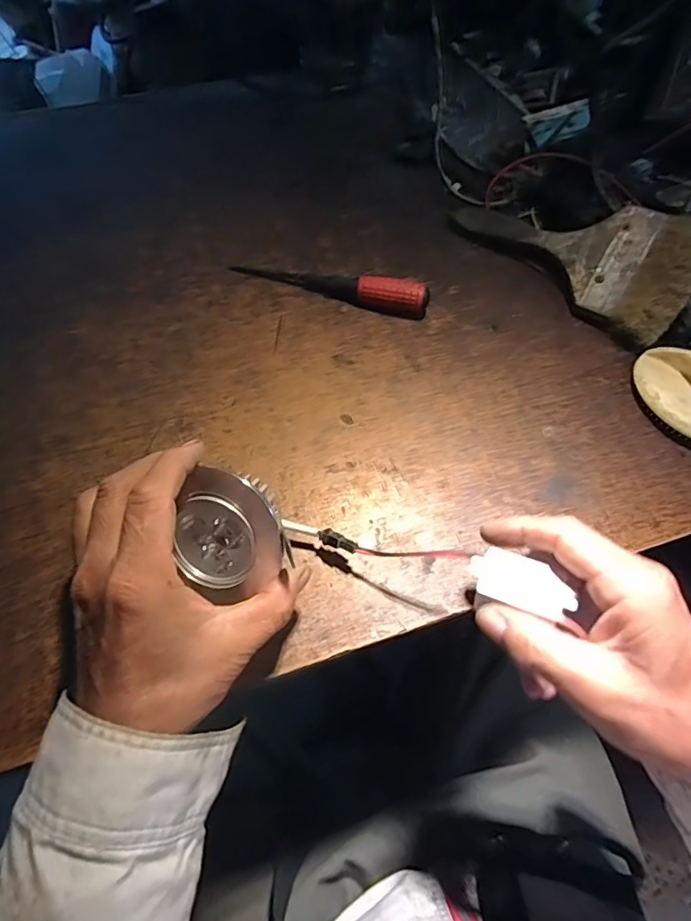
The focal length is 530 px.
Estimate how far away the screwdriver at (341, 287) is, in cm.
43.7
